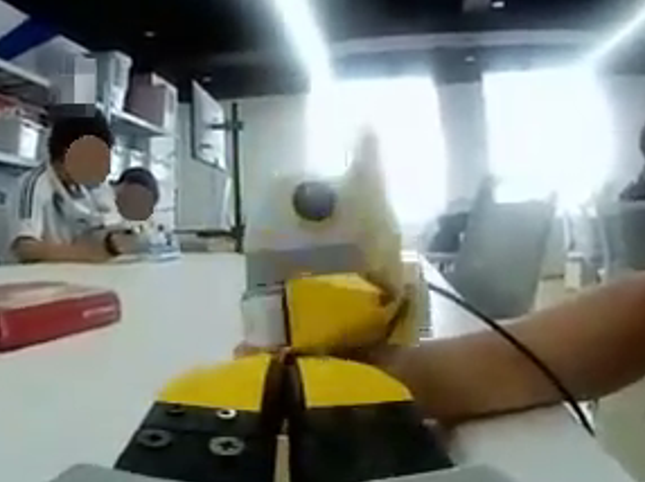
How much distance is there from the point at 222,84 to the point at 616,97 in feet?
14.70

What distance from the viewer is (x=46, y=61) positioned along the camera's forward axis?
3.21m

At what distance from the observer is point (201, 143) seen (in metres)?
2.12

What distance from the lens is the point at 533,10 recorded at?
3772 millimetres

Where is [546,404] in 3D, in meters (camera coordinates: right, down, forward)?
(0.174, 0.137, 0.333)

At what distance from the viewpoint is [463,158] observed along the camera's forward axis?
470.1cm

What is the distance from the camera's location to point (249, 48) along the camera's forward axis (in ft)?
15.11

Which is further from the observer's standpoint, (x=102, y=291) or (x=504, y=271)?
(x=504, y=271)

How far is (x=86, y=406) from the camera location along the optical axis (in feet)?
1.15

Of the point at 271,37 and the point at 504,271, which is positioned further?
the point at 271,37

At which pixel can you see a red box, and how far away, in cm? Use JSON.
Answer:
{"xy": [23, 314], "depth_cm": 48.8}

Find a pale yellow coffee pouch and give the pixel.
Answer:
(368, 226)

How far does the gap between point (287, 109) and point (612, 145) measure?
11.814 ft

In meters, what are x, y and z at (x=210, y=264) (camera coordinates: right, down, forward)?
(-0.373, 0.087, 1.581)

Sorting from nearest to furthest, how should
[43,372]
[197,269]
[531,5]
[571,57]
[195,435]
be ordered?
[195,435], [43,372], [197,269], [531,5], [571,57]

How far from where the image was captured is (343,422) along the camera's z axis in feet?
0.29

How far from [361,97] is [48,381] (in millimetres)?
4888

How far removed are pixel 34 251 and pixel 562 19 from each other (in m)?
4.73

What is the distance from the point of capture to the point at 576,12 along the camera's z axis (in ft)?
12.28
